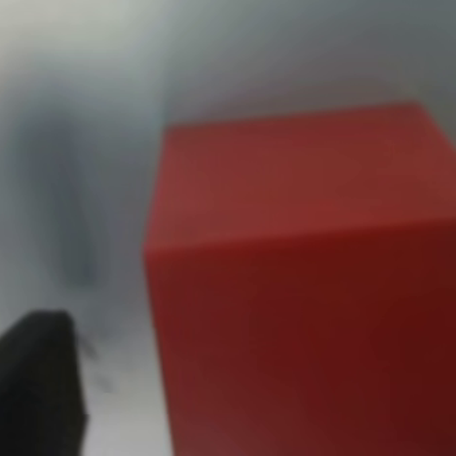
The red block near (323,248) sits 37 millimeters from the gripper's fingertips.
